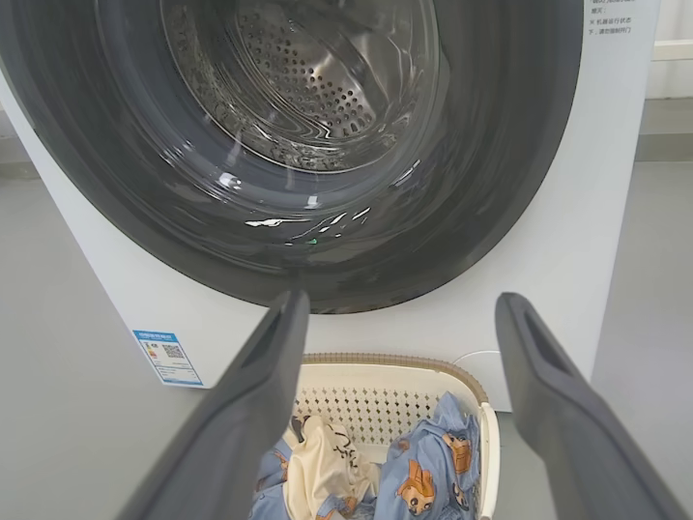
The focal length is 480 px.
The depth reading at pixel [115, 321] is 36.8 in.
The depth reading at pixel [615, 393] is 23.6 in.
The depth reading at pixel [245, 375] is 3.4 in.
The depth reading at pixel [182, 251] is 20.0 in.
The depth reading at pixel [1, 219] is 57.3 in.
